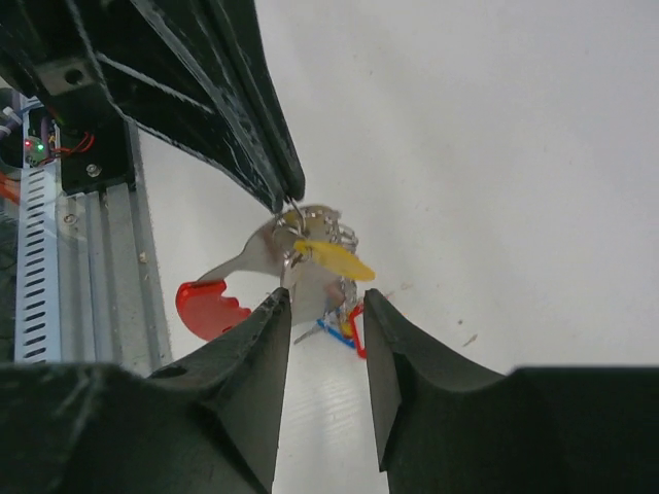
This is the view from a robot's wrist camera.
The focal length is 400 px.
If the camera photo were rotated 360 degrees, which side of the yellow-tagged key at x=327, y=254 would the red-tagged key at x=209, y=314 appear on: right or left?
=> left
Is the left half of the image free of the red-tagged key at x=209, y=314?
=> no
